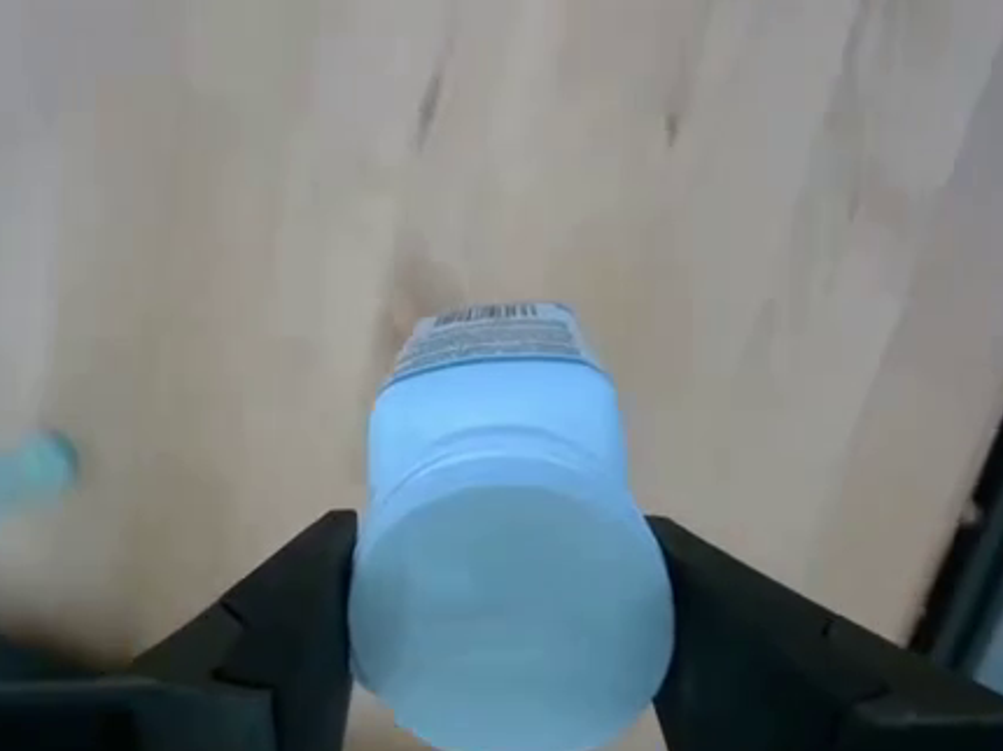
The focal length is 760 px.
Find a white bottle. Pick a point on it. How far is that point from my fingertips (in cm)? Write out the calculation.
Where the fingertips would meet: pixel (508, 558), depth ≈ 11.0 cm
White bottle: pixel (511, 607), depth ≈ 8.6 cm
Ahead = object depth - fingertip depth = 8.6 - 11.0 = -2.4 cm
Right of the fingertips ≈ -0.2 cm
Down from the fingertips ≈ 0.2 cm
Straight-line distance = √(ahead² + right² + down²) = √((-2.4)² + (-0.2)² + 0.2²) = 2.4 cm
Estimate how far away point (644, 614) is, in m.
0.086
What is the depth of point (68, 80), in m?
0.301
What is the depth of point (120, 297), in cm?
31.8
